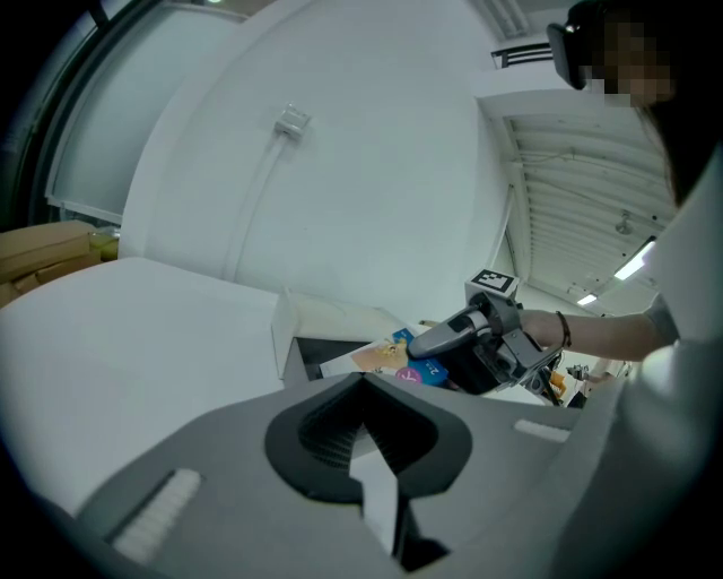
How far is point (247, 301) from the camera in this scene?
36.5cm

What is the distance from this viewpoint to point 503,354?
15.2 cm

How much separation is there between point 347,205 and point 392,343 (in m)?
0.52

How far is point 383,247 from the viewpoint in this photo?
727mm

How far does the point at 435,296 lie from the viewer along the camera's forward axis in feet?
3.70

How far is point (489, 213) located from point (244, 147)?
1793mm

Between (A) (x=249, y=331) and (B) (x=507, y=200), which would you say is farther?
(B) (x=507, y=200)

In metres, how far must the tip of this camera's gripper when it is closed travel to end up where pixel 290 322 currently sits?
0.13

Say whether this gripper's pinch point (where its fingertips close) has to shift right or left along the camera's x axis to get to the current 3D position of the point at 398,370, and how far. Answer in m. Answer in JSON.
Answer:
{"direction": "right", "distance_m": 0.035}

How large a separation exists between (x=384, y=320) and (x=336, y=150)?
559 mm

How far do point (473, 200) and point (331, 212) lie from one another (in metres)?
1.11

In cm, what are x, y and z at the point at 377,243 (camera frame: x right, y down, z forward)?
(7.4, -18.9, 70.5)

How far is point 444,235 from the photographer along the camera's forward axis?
95.3cm

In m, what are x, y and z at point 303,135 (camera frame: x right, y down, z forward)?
(-0.176, -0.474, 0.407)

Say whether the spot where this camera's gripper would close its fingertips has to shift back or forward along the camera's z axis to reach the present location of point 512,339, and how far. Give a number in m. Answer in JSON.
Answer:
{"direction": "forward", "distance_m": 0.042}

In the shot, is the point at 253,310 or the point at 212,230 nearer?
the point at 253,310

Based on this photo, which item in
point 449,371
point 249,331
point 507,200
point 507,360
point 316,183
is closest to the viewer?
point 507,360

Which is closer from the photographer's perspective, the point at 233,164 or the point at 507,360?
the point at 507,360

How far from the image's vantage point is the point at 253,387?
0.18 m

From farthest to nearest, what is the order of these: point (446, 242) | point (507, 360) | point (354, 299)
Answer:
point (446, 242) > point (354, 299) > point (507, 360)

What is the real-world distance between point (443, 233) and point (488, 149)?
0.97 metres

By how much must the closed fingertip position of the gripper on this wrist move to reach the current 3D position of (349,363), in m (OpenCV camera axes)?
(-0.021, 0.034, 0.079)

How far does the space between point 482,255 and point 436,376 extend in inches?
67.51

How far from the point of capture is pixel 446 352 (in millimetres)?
202

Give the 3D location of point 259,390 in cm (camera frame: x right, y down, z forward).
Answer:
(-13.2, 13.4, 18.4)

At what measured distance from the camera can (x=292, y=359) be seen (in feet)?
0.60

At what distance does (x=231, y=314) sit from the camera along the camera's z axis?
29.3 cm
